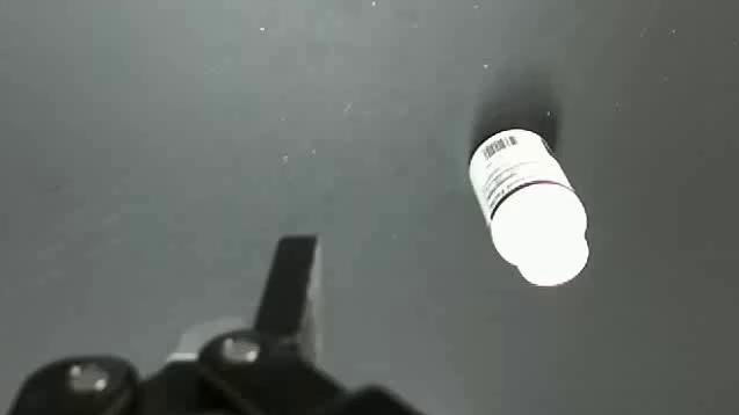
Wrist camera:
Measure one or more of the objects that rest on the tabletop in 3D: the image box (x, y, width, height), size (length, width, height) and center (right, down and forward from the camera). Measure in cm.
1. white bottle: [469, 129, 120, 157], [5.3, 5.1, 10.2], [9.4, -0.8, 51.8] cm

